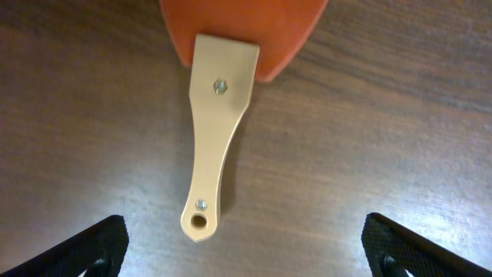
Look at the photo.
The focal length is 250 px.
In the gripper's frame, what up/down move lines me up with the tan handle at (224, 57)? Up: 5.3 cm
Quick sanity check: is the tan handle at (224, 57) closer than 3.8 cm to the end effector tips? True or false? False
